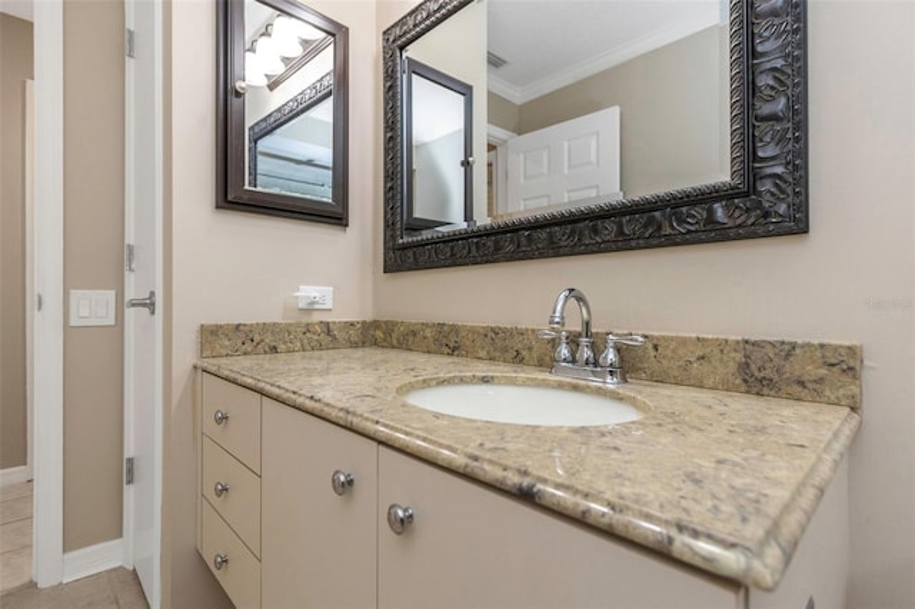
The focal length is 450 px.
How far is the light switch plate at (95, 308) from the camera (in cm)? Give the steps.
Endpoints: (68, 308), (116, 308)
Real span ≈ 17.4 cm
Apparent span = 116 − 68 = 48 px
Depth = focal length × real span ÷ apparent span = 450 × 17.4 ÷ 48 = 163.1 cm
